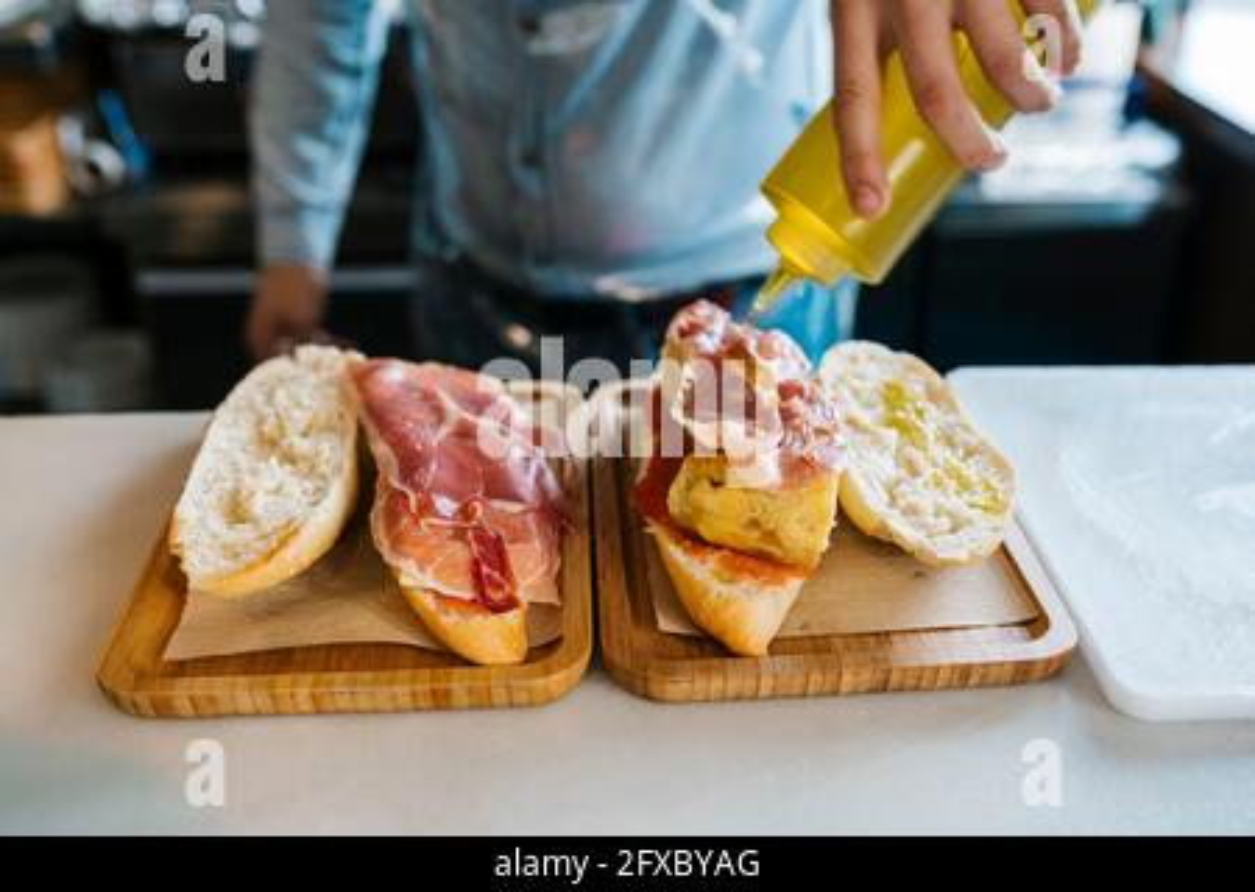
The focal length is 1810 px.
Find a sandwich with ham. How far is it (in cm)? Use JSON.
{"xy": [740, 475], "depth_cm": 76.0}
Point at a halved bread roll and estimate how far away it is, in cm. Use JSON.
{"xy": [271, 478], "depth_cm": 83.3}
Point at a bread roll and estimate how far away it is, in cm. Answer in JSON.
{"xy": [916, 458], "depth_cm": 84.5}
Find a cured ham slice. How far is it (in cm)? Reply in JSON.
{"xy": [461, 486], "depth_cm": 80.9}
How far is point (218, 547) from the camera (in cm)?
79.4
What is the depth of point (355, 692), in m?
0.750
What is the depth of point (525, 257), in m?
1.102
